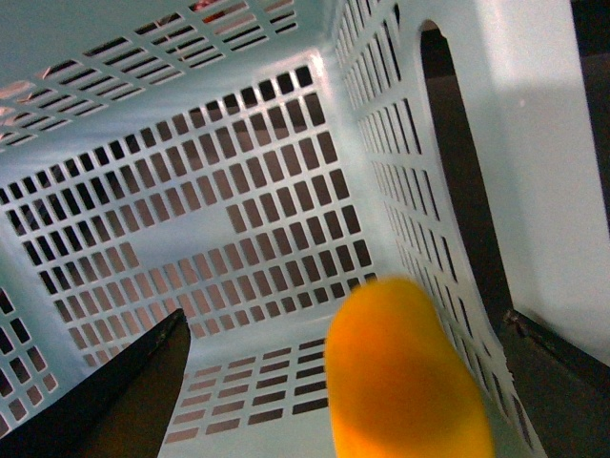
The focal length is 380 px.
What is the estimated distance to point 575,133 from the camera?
7.9 centimetres

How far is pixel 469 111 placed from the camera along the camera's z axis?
0.096 m

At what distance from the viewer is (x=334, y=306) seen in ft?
0.972

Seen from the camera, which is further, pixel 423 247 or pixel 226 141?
pixel 226 141

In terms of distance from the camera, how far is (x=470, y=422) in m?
0.151

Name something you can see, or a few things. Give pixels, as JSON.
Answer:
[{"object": "mango", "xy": [405, 383]}]

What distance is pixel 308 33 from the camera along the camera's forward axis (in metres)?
0.230

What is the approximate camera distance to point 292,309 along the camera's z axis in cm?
30.2

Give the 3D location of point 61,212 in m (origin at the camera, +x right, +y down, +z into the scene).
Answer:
(-0.197, -0.017, 0.304)

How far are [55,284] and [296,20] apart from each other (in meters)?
0.284

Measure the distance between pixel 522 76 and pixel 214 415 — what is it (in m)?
0.256

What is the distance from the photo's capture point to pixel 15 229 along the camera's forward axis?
12.20 inches

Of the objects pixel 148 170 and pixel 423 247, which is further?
pixel 148 170

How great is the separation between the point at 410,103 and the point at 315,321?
20.1 centimetres

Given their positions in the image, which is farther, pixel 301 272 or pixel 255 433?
pixel 301 272

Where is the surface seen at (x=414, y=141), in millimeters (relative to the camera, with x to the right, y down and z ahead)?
(42, -36, 148)

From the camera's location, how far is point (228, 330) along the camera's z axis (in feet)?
1.023

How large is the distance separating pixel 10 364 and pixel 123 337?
84mm
